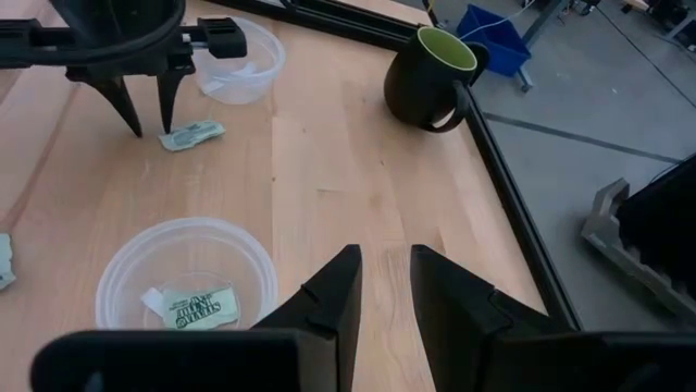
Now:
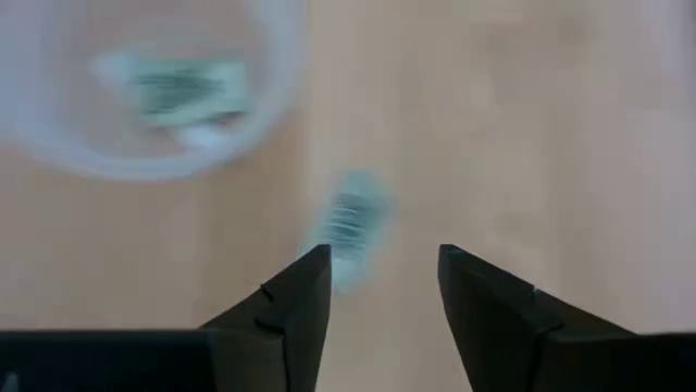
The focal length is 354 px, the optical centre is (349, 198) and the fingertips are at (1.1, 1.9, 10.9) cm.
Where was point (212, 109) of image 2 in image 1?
[214, 322]
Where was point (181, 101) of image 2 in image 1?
[194, 319]
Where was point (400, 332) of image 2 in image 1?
out of view
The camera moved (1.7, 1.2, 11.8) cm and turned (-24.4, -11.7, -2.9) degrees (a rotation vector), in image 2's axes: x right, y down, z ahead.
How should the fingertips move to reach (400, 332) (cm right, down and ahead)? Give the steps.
Same point in image 1: out of view, so can't triangulate
Estimated depth: about 17.3 cm
Right of the camera = (x - centre x) * depth / focal length = (400 - 349) * 17.3 / 354 = 2.5 cm
Down from the camera = (y - centre y) * depth / focal length = (332 - 198) * 17.3 / 354 = 6.5 cm
From the fingertips = (right, down, depth) - fingertips = (2.5, 6.5, 17.3) - (1.1, 1.9, 10.9) = (1.4, 4.6, 6.4) cm
Between the fingers? no
